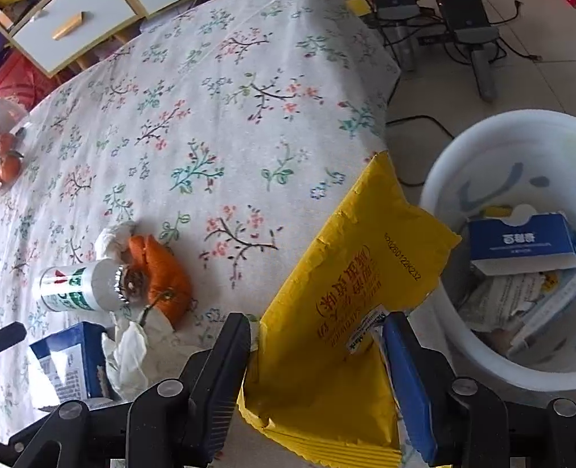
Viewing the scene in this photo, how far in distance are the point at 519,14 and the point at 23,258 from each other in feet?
3.471

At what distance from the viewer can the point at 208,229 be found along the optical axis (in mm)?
233

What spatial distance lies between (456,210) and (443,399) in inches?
9.36

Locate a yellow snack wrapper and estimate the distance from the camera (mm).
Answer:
(349, 287), 110 mm

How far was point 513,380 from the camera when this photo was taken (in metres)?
0.148

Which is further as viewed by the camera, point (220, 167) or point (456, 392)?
point (220, 167)

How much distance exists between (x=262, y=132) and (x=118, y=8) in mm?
761

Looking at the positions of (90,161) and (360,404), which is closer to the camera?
(360,404)

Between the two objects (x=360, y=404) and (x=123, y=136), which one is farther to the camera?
(x=123, y=136)

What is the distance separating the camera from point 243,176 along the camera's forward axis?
0.784 feet

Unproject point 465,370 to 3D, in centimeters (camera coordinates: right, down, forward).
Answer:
(9.7, 7.7, 16.6)

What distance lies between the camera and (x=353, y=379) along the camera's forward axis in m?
0.104

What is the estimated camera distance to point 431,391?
71mm

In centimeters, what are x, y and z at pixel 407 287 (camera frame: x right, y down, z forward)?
(4.3, 2.0, 12.0)

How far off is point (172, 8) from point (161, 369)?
0.868 m

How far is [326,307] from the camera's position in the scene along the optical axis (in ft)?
0.347

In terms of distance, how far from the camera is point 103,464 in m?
0.063

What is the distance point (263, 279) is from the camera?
204 millimetres

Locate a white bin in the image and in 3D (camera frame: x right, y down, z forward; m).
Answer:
(452, 173), at (0.108, -0.040, 0.211)
